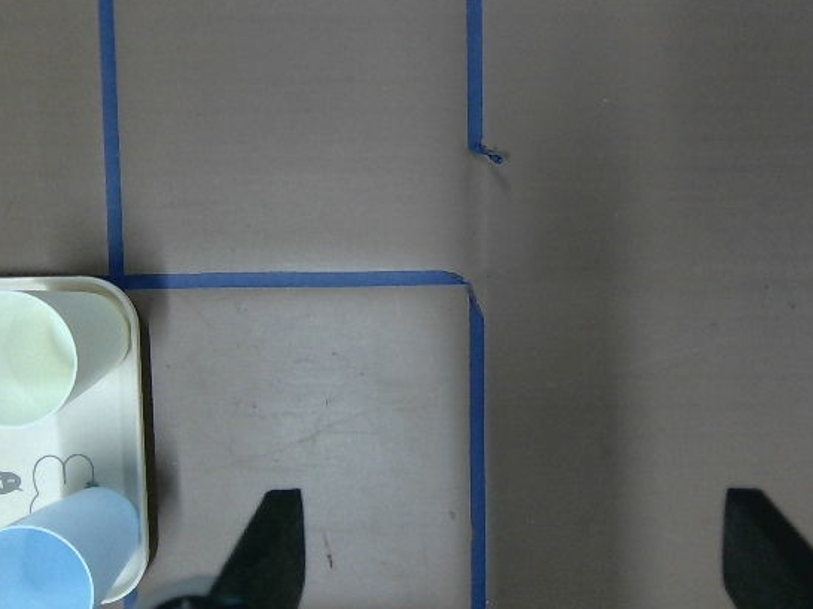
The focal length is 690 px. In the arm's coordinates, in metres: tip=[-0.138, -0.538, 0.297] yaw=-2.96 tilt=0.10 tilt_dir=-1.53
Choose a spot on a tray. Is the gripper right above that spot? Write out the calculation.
Tray: at (91, 444)
Where the gripper would land: (483, 332)
Offset right in the image ≈ -0.270 m
Offset up in the image ≈ -0.073 m
Image right, in the arm's axes = (cos(yaw), sin(yaw)) = (cos(-2.96), sin(-2.96)) = (-0.984, -0.181)
Image up, in the arm's axes = (-sin(yaw), cos(yaw)) = (0.181, -0.984)
Move = offset right × image right + offset up × image up = -0.270 × (-0.984, -0.181) + (-0.073) × (0.181, -0.984) = (0.252, 0.121) m
New position = tip + move = (-0.138, -0.538) + (0.252, 0.121) = (0.114, -0.417) m
Distance to move = √(0.252² + 0.121²) = 0.280 m
Lined up (within 0.02 m)? 0.280 ≥ 0.02, so no
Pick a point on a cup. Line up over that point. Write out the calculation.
Cup: at (27, 344)
Where the gripper would land: (483, 332)
Offset right in the image ≈ -0.308 m
Offset up in the image ≈ -0.002 m
Image right, in the arm's axes = (cos(yaw), sin(yaw)) = (cos(-2.96), sin(-2.96)) = (-0.984, -0.181)
Image up, in the arm's axes = (-sin(yaw), cos(yaw)) = (0.181, -0.984)
Move = offset right × image right + offset up × image up = -0.308 × (-0.984, -0.181) + (-0.002) × (0.181, -0.984) = (0.303, 0.058) m
New position = tip + move = (-0.138, -0.538) + (0.303, 0.058) = (0.165, -0.480) m
Distance to move = √(0.303² + 0.058²) = 0.309 m
Lined up before the move (within 0.02 m)? 0.309 ≥ 0.02, so no
